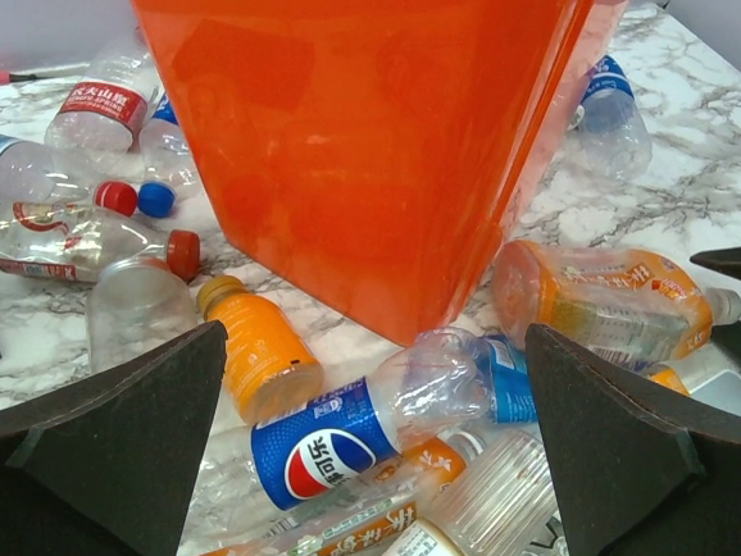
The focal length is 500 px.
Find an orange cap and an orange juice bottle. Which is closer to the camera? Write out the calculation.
Orange cap: pixel (183, 242), depth ≈ 40.9 cm
Orange juice bottle: pixel (272, 377), depth ≈ 32.0 cm
Compare the depths: 32.0 < 40.9
Answer: orange juice bottle
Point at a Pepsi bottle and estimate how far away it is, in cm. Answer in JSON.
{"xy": [269, 466], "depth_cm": 28.3}
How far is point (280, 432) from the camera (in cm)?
29.2
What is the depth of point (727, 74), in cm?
70.3
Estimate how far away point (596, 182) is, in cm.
54.7
